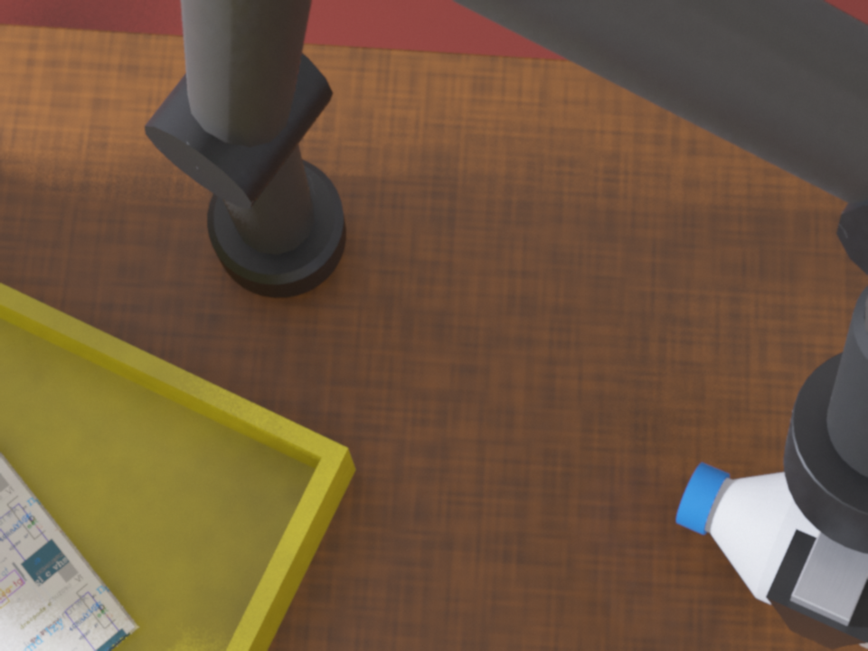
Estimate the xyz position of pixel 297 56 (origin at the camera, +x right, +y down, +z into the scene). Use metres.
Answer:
(-0.045, -0.090, 0.435)

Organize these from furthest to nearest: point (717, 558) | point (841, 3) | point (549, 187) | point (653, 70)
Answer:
point (841, 3) → point (549, 187) → point (717, 558) → point (653, 70)

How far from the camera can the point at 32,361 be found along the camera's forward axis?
67.3 cm

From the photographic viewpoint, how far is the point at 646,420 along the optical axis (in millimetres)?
672

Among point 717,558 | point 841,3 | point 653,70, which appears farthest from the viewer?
point 841,3

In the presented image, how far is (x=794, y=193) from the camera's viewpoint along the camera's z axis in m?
0.702

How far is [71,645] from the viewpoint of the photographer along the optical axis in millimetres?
630

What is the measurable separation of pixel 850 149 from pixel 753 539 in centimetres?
28.1

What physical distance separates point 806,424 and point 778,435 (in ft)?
0.689

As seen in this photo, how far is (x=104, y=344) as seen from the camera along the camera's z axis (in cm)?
60.2

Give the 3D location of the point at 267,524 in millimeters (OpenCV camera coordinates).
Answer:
(-84, 100, 654)

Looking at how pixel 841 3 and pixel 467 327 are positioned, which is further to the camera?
pixel 841 3

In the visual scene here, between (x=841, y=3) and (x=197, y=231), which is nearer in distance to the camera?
(x=197, y=231)

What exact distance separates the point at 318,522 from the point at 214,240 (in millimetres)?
154

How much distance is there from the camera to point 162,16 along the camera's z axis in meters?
1.609

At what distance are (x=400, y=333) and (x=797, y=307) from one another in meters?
0.210

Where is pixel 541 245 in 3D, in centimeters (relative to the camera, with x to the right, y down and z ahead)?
(5.7, -4.3, 69.4)

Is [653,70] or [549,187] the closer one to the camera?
[653,70]

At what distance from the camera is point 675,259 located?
69.3 centimetres

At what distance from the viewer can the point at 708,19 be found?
0.300 metres

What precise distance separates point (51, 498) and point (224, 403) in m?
0.125

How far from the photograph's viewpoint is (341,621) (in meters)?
0.646

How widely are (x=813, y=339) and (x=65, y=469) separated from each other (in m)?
0.392
